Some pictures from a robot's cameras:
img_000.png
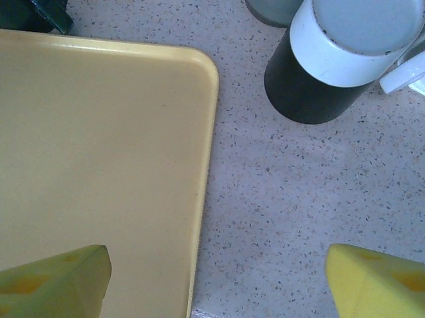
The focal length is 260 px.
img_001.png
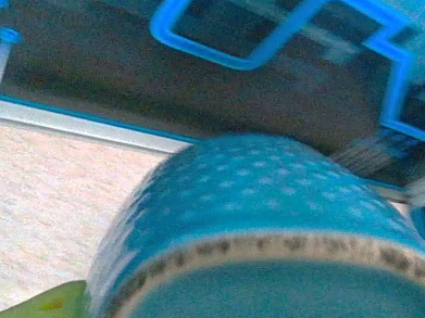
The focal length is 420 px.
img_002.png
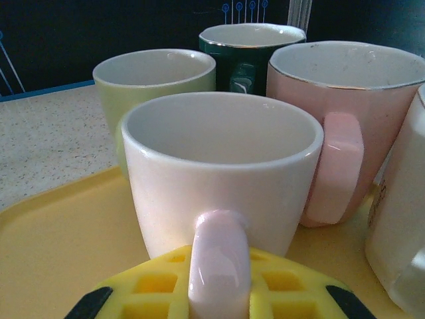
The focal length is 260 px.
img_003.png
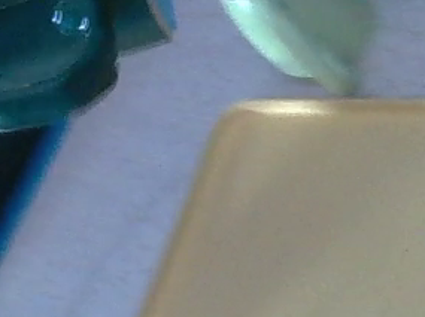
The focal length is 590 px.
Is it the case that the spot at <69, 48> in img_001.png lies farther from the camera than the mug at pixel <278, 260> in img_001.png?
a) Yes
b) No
a)
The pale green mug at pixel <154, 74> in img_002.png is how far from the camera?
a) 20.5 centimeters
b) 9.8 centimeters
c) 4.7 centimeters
a)
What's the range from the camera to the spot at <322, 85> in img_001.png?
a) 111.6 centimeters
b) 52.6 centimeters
b)
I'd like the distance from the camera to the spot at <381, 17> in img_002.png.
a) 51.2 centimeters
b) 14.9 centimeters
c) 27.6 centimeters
a)
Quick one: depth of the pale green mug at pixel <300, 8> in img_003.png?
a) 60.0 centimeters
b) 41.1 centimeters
b)
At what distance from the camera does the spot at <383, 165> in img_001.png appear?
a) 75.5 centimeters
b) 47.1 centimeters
a)
